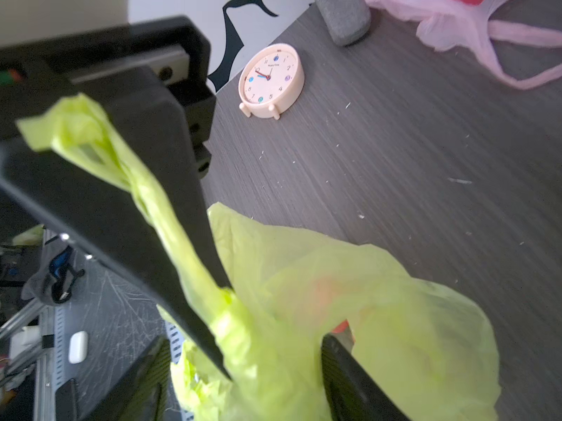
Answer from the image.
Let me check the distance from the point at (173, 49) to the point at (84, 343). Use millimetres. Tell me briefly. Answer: The distance separating the point at (173, 49) and the point at (84, 343) is roughly 657 millimeters.
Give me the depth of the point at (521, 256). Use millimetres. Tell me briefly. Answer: The point at (521, 256) is at a depth of 280 millimeters.
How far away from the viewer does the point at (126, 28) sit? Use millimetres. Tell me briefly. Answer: Relative to the camera, the point at (126, 28) sits at a depth of 69 millimeters.
